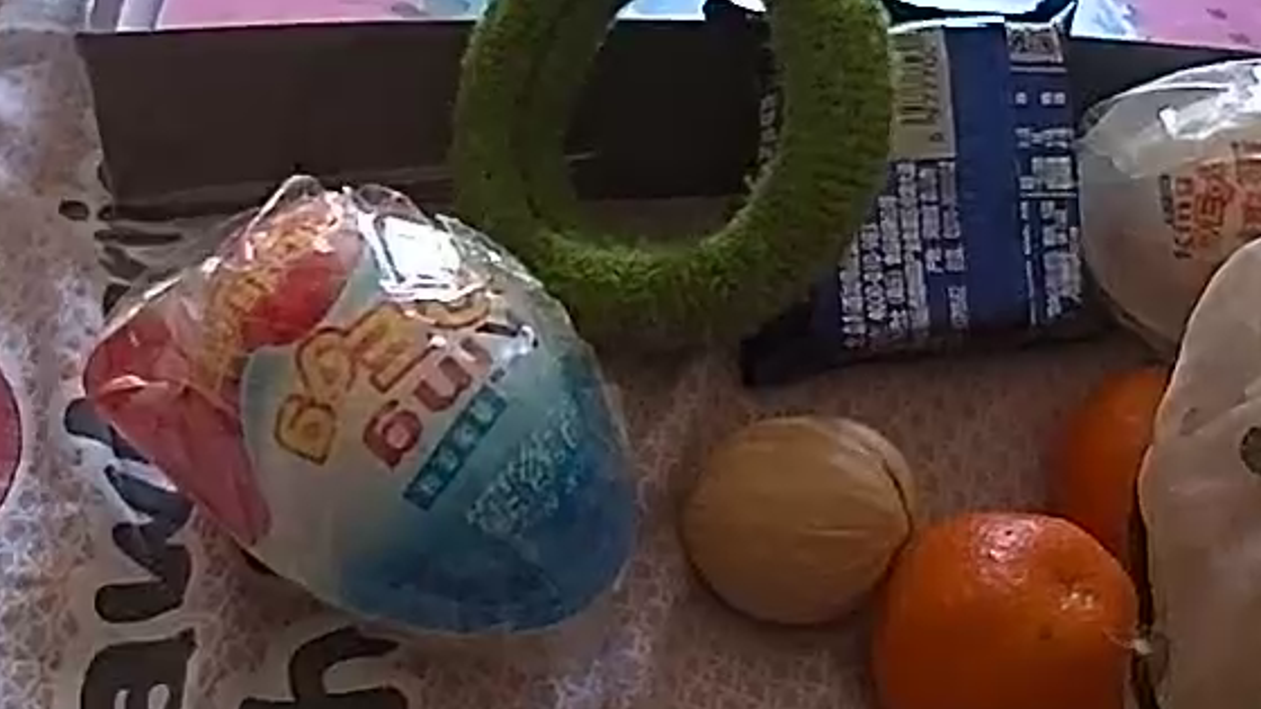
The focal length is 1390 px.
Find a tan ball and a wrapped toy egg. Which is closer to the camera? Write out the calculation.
Tan ball: at (793, 518), depth ≈ 18.7 cm
Wrapped toy egg: at (386, 417), depth ≈ 16.6 cm
Compare the depths: 16.6 < 18.7
Closer: wrapped toy egg
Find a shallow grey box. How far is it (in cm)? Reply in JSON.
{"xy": [161, 102], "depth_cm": 24.3}
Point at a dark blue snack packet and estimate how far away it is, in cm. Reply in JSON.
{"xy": [951, 237], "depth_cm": 21.2}
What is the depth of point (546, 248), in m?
0.218
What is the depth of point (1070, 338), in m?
0.224
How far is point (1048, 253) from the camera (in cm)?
21.2
